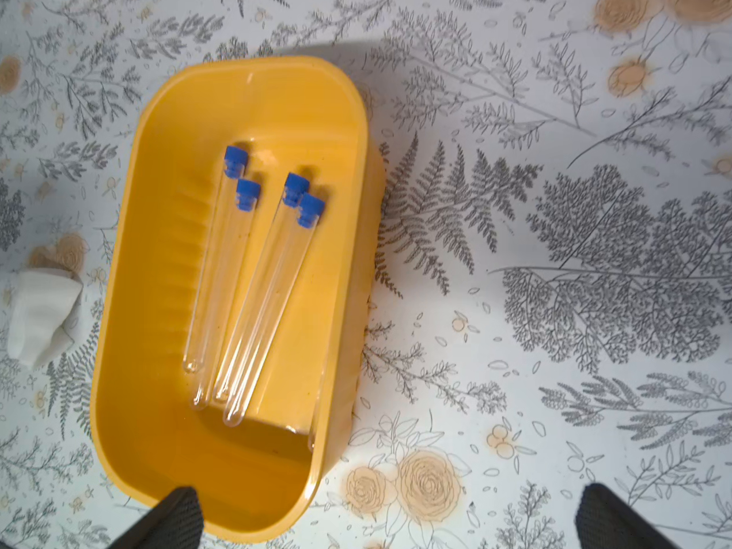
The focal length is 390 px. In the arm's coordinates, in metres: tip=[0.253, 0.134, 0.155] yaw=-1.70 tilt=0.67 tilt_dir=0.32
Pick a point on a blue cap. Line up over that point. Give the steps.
Blue cap: at (296, 186)
Going straight down, the gripper lands at: (466, 409)
Gap right in the image: about -0.112 m
Gap up in the image: about 0.137 m
Image right, in the arm's axes = (cos(yaw), sin(yaw)) = (cos(-1.70), sin(-1.70)) = (-0.129, -0.992)
Image up, in the arm's axes = (-sin(yaw), cos(yaw)) = (0.992, -0.129)
Move = gap right * image right + gap up * image up = -0.112 * (-0.129, -0.992) + 0.137 * (0.992, -0.129) = (0.150, 0.093) m
Goal = tip + move = (0.253, 0.134) + (0.150, 0.093) = (0.403, 0.227) m
Length of the move = sqrt(0.150^2 + 0.093^2) = 0.176 m
Lined up before the move (within 0.02 m)? 0.176 >= 0.02, so no
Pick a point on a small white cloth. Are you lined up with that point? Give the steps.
Small white cloth: at (46, 291)
Going straight down, the gripper lands at: (466, 409)
Gap right in the image: about -0.384 m
Gap up in the image: about 0.078 m
Image right, in the arm's axes = (cos(yaw), sin(yaw)) = (cos(-1.70), sin(-1.70)) = (-0.129, -0.992)
Image up, in the arm's axes = (-sin(yaw), cos(yaw)) = (0.992, -0.129)
Move = gap right * image right + gap up * image up = -0.384 * (-0.129, -0.992) + 0.078 * (0.992, -0.129) = (0.127, 0.371) m
Goal = tip + move = (0.253, 0.134) + (0.127, 0.371) = (0.380, 0.505) m
Length of the move = sqrt(0.127^2 + 0.371^2) = 0.392 m
Lined up (within 0.02 m)? 0.392 >= 0.02, so no
